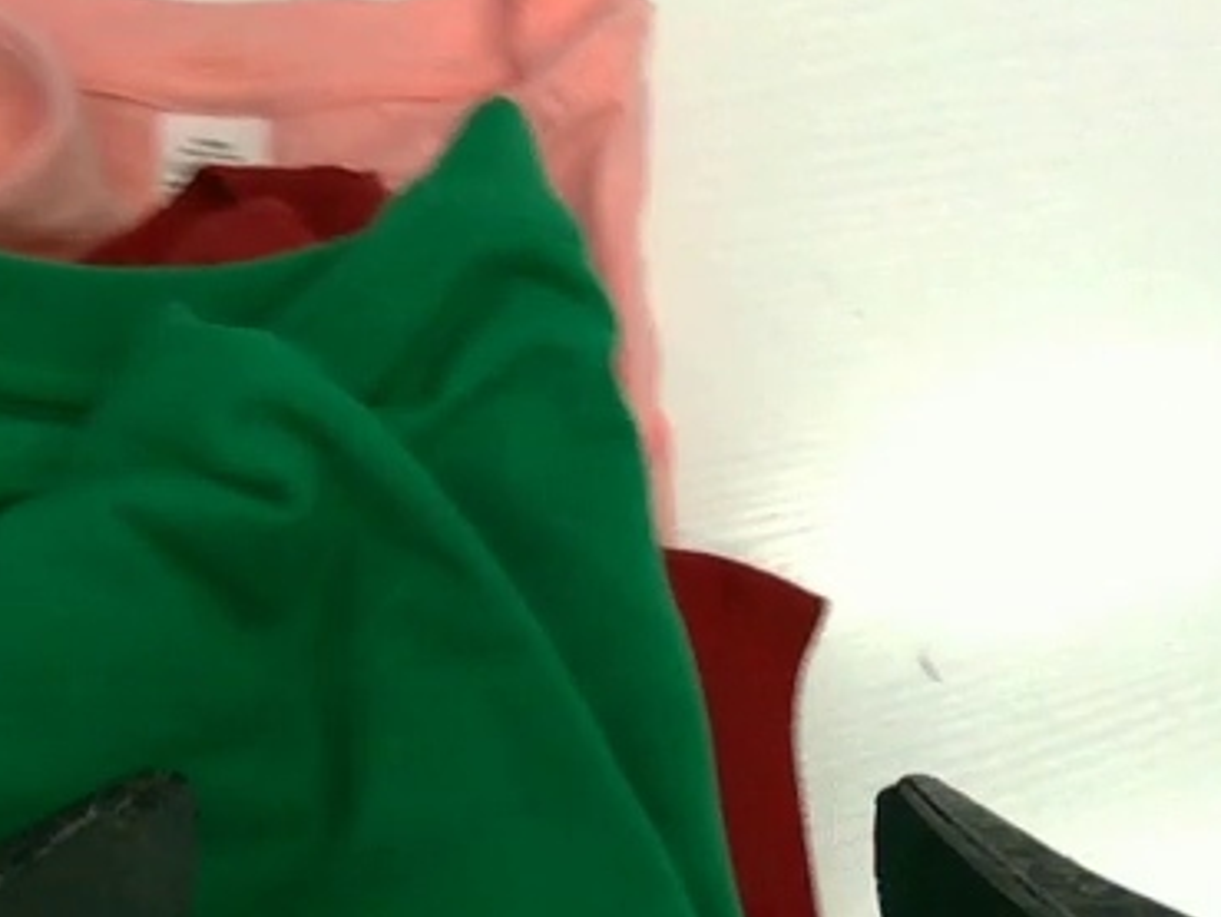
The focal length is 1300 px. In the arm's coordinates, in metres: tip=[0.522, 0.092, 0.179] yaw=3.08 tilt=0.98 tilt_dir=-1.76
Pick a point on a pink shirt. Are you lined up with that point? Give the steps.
Pink shirt: at (18, 100)
Going straight down, the gripper lands at: (472, 781)
Error right in the picture ≈ -0.090 m
Error up in the picture ≈ 0.140 m
Picture right, in the arm's axes = (cos(yaw), sin(yaw)) = (cos(3.08), sin(3.08)) = (-0.998, 0.062)
Picture up, in the arm's axes = (-sin(yaw), cos(yaw)) = (-0.062, -0.998)
Move = error right × picture right + error up × picture up = -0.090 × (-0.998, 0.062) + 0.140 × (-0.062, -0.998) = (0.081, -0.145) m
New position = tip + move = (0.522, 0.092) + (0.081, -0.145) = (0.603, -0.053) m
Length of the move = √(0.081² + (-0.145)²) = 0.166 m
Lined up (within 0.02 m)? 0.166 ≥ 0.02, so no
